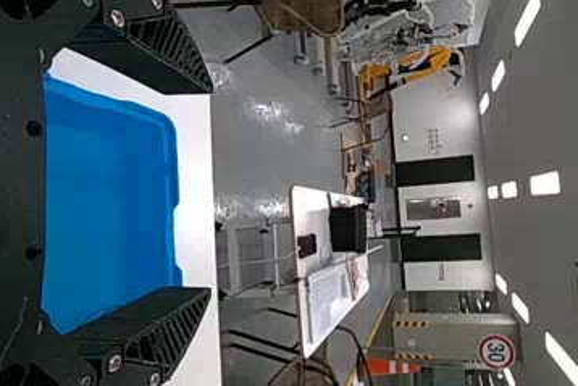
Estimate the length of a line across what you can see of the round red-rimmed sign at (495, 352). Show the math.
True size ≈ 45.7 cm
Edges: (478, 352), (515, 352)
Apparent size = 515 - 478 = 37 px
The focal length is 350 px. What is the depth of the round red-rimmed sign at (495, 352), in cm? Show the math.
Distance from the camera = focal length * true size / apparent size = 350 * 45.7 / 37 = 432.3 cm
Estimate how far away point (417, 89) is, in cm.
742.2
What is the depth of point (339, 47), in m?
4.524
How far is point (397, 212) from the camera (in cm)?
767.1
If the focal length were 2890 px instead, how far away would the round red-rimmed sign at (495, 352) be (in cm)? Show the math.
Distance from the camera = focal length * true size / apparent size = 2890 * 45.7 / 37 = 3569.5 cm
